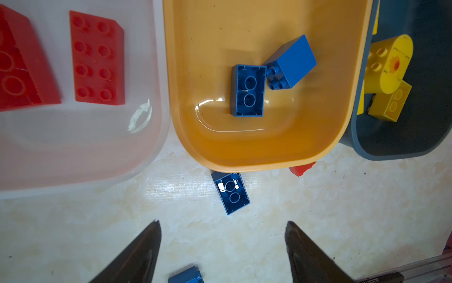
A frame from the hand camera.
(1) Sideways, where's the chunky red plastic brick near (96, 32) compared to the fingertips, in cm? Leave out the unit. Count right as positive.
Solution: -10.0
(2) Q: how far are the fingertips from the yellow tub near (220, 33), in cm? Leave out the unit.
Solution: 16.9
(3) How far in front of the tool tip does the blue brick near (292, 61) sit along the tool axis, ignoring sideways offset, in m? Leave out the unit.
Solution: 0.111
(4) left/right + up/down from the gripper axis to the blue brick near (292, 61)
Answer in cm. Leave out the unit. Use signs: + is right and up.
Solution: [+7.2, +8.1]
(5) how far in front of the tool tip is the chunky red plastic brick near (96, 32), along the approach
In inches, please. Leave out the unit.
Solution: 3.5
